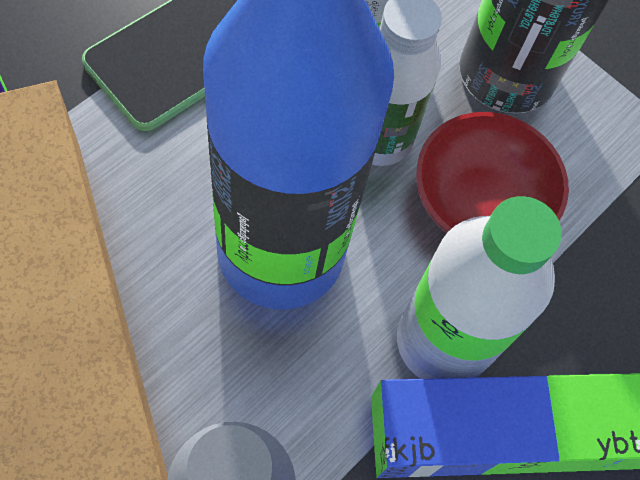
> depth from camera for the bottle at (480, 290)
(Unit: m)
0.376 m
> What's the distance between the bowl at (487, 168) and the phone at (157, 60), in m?
0.220 m
> Depth reading at the bowl at (487, 168), in m?
0.541 m
> Need the closer of the spot at pixel (85, 236) and the phone at (157, 60) to the camera.
the spot at pixel (85, 236)
> Does the spot at pixel (285, 424) sit beyond the 0.8 m mark from the camera?
no
> Does the spot at pixel (166, 91) appear deeper in the image than the spot at pixel (616, 401)?
yes
